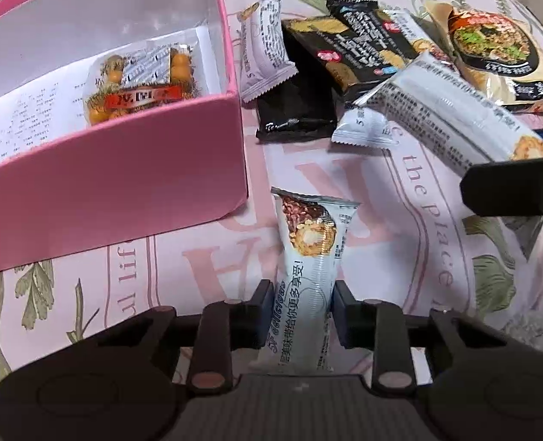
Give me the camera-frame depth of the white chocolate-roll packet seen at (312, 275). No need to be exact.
14 centimetres
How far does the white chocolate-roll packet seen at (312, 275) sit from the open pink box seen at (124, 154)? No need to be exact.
10 centimetres
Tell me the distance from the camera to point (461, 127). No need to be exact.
10 centimetres
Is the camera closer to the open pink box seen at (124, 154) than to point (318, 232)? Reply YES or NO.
YES
